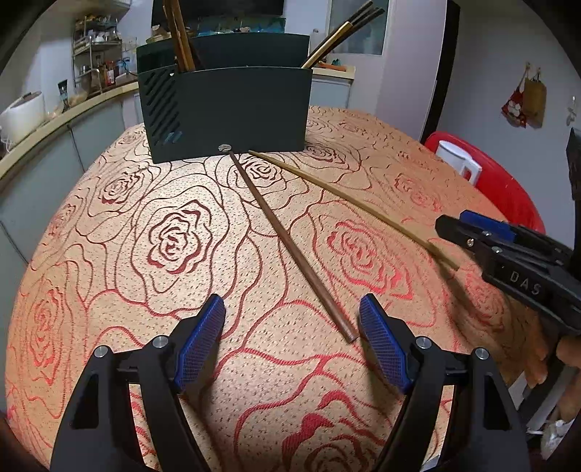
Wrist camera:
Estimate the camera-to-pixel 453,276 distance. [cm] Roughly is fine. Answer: 15cm
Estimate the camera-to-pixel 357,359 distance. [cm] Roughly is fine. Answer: 11cm
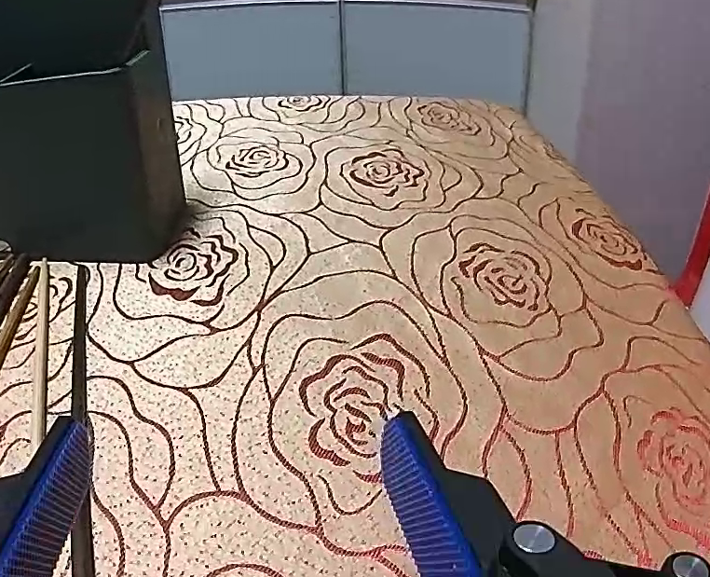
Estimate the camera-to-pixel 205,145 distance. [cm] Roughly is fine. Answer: 45cm
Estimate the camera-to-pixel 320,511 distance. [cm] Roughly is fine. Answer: 19cm
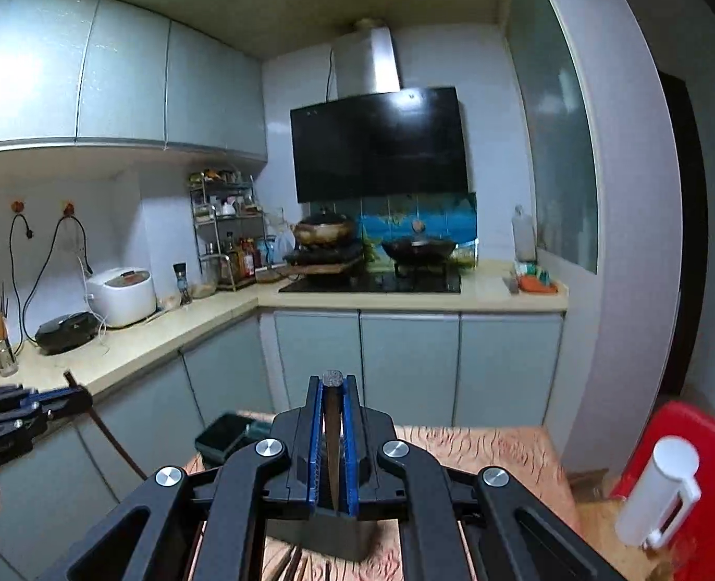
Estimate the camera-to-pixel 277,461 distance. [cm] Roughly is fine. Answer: 7cm
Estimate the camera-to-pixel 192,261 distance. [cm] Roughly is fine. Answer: 139cm
